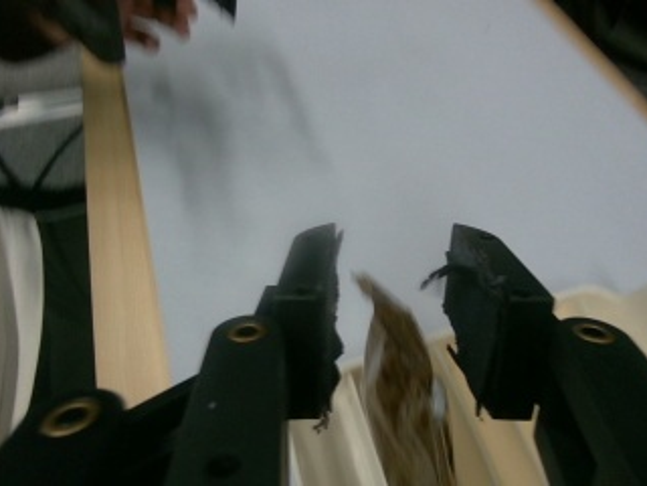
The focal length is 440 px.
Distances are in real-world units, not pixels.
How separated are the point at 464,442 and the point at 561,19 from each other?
20.17 inches

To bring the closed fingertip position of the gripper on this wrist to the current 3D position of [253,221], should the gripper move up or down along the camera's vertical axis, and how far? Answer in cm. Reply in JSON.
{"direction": "up", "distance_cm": 2.7}

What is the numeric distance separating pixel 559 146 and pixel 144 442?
44.9 centimetres

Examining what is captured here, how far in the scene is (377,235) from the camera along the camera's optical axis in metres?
0.368

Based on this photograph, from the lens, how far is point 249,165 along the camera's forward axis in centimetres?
41.0

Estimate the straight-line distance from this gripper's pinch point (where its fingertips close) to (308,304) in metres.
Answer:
0.040

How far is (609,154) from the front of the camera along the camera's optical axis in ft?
1.336

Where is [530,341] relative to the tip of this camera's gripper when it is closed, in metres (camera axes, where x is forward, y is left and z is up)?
(-0.037, -0.021, -0.009)

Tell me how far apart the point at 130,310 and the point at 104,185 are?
135 mm

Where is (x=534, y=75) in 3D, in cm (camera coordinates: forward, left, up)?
(46.4, -23.0, 18.2)

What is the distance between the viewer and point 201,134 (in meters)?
0.431

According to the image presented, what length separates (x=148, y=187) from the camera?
399 millimetres

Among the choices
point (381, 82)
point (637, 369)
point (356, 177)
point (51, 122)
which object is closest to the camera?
point (637, 369)

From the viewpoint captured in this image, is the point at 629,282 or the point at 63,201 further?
the point at 63,201

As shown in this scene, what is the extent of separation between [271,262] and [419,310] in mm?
123

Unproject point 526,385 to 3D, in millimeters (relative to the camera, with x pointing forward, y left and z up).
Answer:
(77, -37, -26)

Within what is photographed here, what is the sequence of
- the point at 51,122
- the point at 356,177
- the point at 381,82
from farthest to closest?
the point at 51,122 > the point at 381,82 > the point at 356,177

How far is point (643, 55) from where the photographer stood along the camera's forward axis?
4.540 feet

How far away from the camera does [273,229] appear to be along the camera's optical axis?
1.226 ft

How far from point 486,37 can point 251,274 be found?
38.8 cm

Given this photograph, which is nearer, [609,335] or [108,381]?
[609,335]

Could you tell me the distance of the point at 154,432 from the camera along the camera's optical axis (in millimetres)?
66

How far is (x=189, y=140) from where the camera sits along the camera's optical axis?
1.399 feet

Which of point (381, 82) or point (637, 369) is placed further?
point (381, 82)

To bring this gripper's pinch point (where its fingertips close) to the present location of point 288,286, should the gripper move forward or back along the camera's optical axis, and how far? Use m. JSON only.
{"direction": "back", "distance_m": 0.032}

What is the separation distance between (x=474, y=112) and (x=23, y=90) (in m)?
1.427

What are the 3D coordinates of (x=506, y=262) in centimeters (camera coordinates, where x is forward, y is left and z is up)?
(8.5, -3.6, -0.4)
